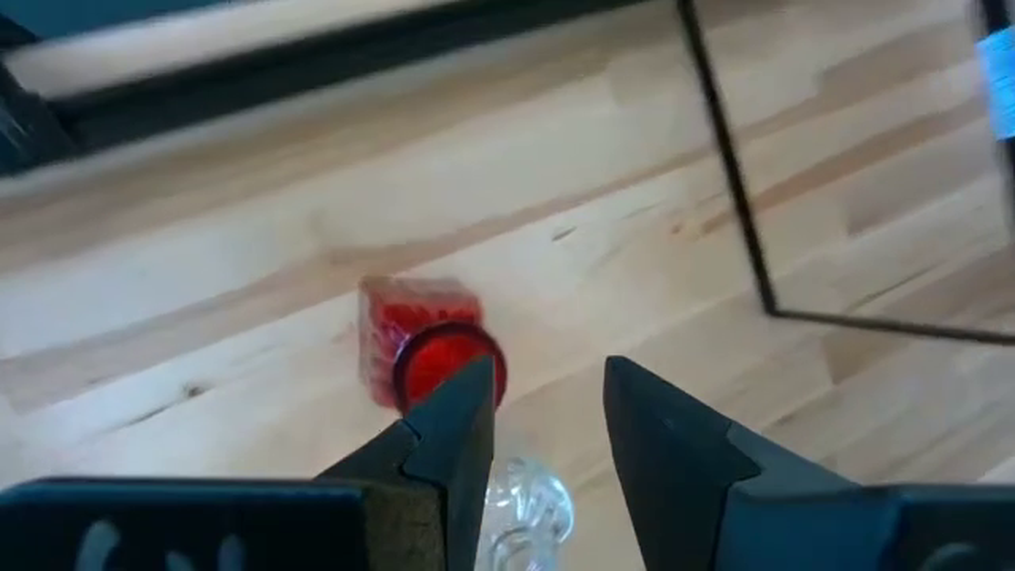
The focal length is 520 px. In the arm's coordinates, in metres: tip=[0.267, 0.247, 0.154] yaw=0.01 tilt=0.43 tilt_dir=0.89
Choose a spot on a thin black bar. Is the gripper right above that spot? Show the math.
Thin black bar: at (733, 167)
Going straight down, the gripper lands at: (442, 321)
Gap right in the picture ≈ 0.182 m
Gap up in the picture ≈ 0.090 m
Picture right, in the arm's axes = (cos(yaw), sin(yaw)) = (cos(0.01), sin(0.01)) = (1.000, 0.010)
Picture up, in the arm's axes = (-sin(yaw), cos(yaw)) = (-0.010, 1.000)
Move = gap right × picture right + gap up × picture up = 0.182 × (1.000, 0.010) + 0.090 × (-0.010, 1.000) = (0.181, 0.092) m
Goal = tip + move = (0.267, 0.247) + (0.181, 0.092) = (0.448, 0.339) m
Distance to move = √(0.181² + 0.092²) = 0.203 m
Lined up (within 0.02 m)? 0.203 ≥ 0.02, so no
